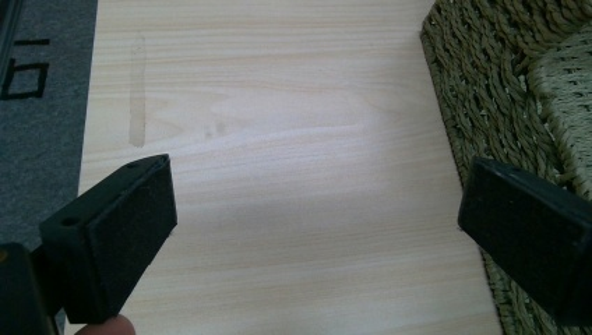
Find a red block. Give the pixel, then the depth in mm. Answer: The camera can't see the red block from here.
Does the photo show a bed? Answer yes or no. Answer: no
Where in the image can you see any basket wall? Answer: [489, 84]
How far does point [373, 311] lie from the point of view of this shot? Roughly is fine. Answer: 170mm
